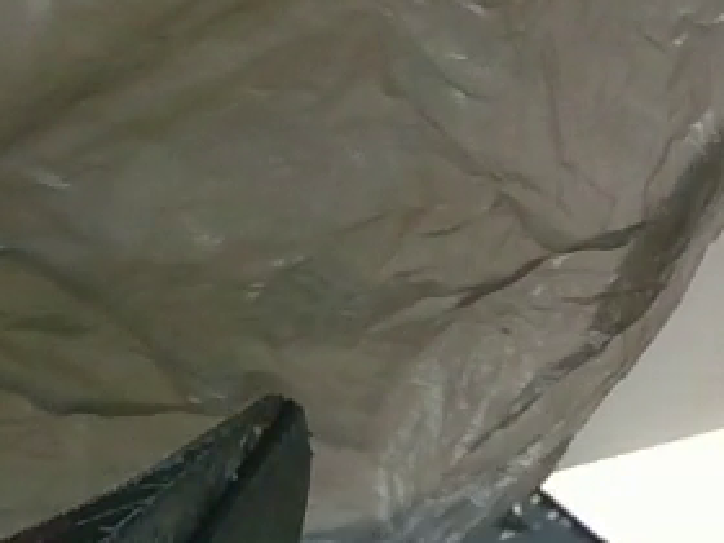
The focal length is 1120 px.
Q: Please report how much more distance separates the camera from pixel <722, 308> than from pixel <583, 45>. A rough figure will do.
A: 10cm.
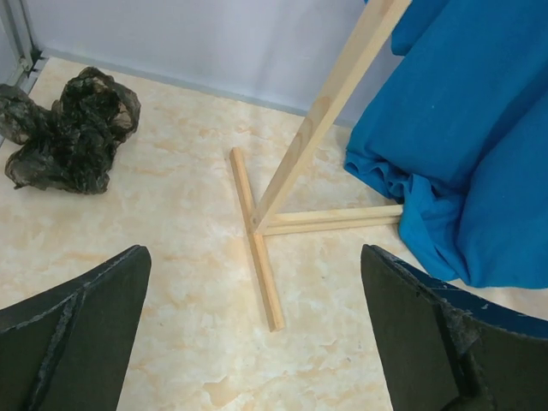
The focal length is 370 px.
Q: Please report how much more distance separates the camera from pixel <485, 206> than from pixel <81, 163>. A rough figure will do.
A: 9cm.
